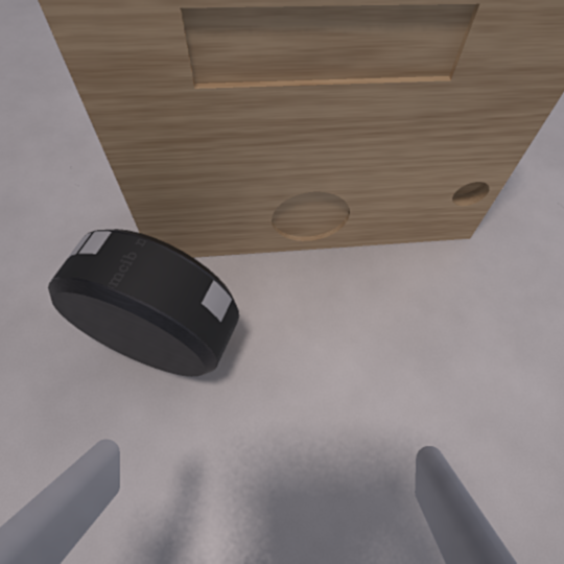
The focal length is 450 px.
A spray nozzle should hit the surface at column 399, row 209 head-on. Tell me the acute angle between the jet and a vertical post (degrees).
90
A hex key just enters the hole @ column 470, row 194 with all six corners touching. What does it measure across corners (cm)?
2.1
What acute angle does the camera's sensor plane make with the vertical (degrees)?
60
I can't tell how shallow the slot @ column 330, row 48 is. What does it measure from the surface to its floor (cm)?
0.3
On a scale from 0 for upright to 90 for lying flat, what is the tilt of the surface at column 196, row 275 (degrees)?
50
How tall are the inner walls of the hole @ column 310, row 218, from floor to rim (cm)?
0.3
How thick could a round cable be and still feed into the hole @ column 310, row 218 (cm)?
4.6
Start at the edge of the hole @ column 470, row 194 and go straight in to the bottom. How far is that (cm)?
0.9
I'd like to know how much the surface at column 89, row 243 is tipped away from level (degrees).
33
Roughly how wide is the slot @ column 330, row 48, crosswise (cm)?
3.2
